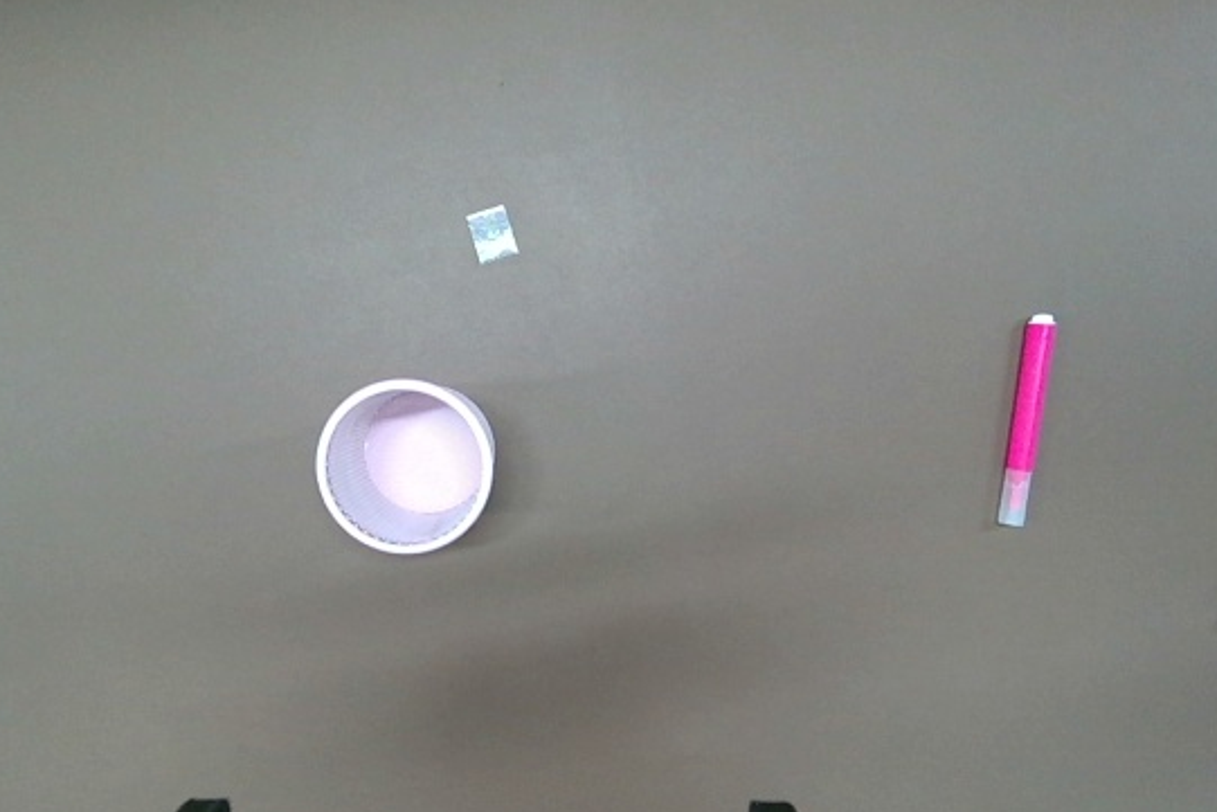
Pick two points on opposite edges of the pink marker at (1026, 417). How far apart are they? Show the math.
Actual size: about 13.0 cm
Edge pixels: (1011, 524), (1042, 315)
Apparent size = sqrt((1042 - 1011)^2 + (524 - 315)^2) = 211 px
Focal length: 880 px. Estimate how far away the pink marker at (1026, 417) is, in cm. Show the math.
Depth = focal length * actual size / apparent size = 880 * 13.0 / 211 = 54.2 cm
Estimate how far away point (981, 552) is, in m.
0.557
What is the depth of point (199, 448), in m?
0.537
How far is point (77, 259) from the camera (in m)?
0.518
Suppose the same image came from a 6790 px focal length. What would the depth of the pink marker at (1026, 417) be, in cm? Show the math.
Depth = focal length * actual size / apparent size = 6790 * 13.0 / 211 = 418.3 cm
